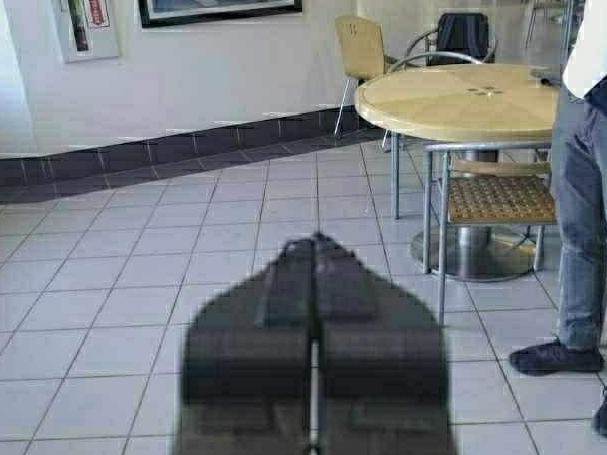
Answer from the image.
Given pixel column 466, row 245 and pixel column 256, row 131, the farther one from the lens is pixel column 256, row 131.
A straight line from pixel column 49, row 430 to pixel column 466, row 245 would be 154 centimetres long.
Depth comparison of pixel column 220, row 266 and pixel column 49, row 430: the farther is pixel column 220, row 266.
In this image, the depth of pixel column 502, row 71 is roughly 249 centimetres.
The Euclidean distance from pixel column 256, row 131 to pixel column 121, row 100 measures 74 centimetres.
